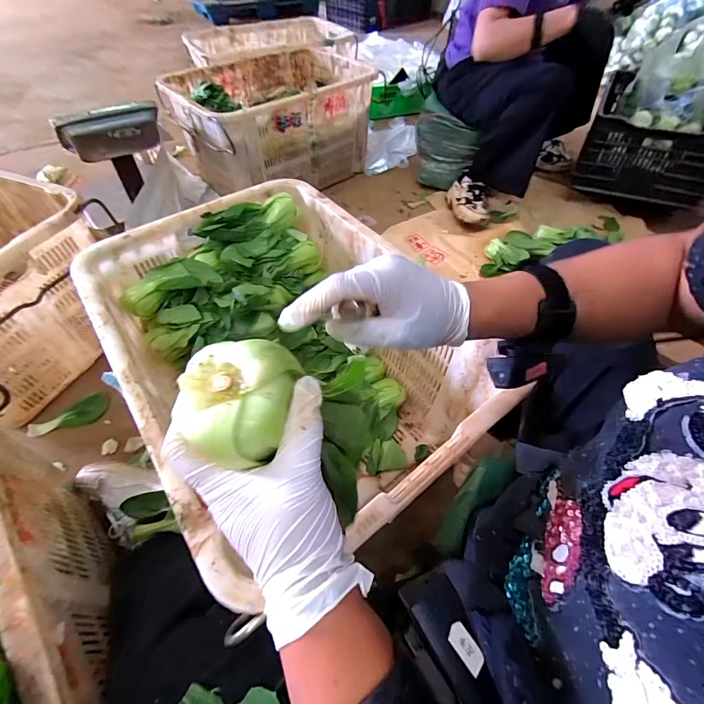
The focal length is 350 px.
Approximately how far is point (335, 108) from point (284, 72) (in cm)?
40.6

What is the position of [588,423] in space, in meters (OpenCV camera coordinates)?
(0.278, 0.084, 0.411)

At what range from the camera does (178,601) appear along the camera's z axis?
38.4 cm

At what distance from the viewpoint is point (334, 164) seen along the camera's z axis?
1339 mm

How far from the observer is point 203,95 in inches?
41.78

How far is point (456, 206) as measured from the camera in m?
1.213

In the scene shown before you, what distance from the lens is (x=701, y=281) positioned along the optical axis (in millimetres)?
267

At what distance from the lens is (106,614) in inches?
17.46

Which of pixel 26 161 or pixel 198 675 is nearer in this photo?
pixel 198 675

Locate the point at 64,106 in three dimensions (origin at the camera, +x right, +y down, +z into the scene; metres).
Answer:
(-1.621, -1.383, 1.976)

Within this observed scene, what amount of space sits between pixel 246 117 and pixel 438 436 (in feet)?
3.345

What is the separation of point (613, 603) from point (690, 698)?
0.109ft

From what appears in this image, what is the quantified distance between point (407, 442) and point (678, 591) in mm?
642

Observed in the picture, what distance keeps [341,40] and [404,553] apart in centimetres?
187.7

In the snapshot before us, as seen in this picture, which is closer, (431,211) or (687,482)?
(687,482)

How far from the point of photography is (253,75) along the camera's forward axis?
4.438ft

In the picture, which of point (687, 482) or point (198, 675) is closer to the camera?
point (687, 482)

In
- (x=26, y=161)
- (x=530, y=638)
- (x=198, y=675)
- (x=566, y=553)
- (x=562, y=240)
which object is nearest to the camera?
(x=566, y=553)

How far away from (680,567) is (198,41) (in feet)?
7.199

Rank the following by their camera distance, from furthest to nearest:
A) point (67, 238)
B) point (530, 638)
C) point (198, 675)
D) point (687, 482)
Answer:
1. point (67, 238)
2. point (198, 675)
3. point (530, 638)
4. point (687, 482)

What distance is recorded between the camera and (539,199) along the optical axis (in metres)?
1.307

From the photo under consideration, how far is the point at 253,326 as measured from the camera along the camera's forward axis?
27.94 inches

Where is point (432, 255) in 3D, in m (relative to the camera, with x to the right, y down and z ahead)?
(0.266, -0.319, 1.154)
